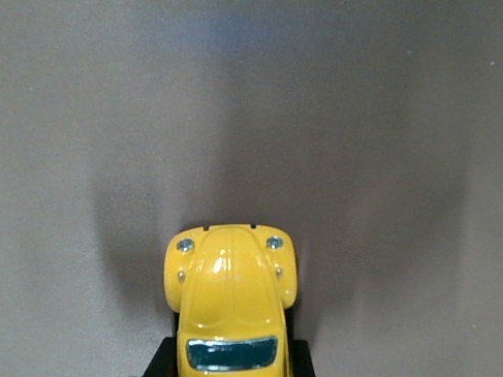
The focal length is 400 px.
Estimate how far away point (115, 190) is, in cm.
15.1
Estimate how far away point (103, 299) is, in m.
0.159
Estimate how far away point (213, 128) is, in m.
0.149
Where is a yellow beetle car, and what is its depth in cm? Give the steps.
Location: (230, 274)
Edge pixels: (177, 343), (287, 343)
Size in the image = 287 − 177 = 110 px
True size ≈ 3.7 cm
Depth = focal length × true size / size in the image = 400 × 3.7 / 110 = 13.5 cm
